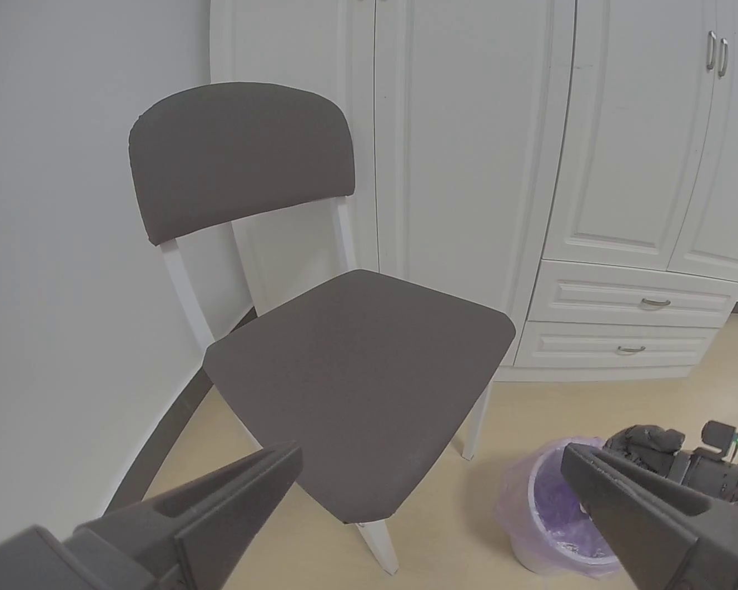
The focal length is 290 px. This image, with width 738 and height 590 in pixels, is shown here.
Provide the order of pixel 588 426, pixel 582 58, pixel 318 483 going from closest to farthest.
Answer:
pixel 318 483 < pixel 582 58 < pixel 588 426

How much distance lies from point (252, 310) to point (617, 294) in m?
1.299

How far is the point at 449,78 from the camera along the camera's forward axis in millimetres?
477

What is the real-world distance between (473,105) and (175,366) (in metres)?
1.034

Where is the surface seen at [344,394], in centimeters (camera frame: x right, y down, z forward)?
(-3.1, 11.5, 32.9)

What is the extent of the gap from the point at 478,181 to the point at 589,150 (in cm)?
26.0

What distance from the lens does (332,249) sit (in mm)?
718

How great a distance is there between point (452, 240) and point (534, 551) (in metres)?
0.642

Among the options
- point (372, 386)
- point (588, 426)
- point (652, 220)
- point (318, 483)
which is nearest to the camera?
point (318, 483)

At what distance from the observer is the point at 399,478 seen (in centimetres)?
23.6

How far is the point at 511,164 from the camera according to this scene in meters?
0.530

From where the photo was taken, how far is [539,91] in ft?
1.447

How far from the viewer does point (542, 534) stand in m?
0.285

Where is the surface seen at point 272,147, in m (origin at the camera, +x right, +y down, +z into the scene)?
(-0.160, -0.232, 0.433)

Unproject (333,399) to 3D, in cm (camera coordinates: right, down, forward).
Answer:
(-4.4, 11.9, 32.5)

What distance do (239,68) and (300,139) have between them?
12.68 inches

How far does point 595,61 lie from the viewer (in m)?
0.370

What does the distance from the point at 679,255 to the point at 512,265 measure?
0.505 m

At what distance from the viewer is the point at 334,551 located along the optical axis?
1.591ft

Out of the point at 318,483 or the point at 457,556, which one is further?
the point at 457,556

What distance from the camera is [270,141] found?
0.428 metres

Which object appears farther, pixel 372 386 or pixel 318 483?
pixel 372 386
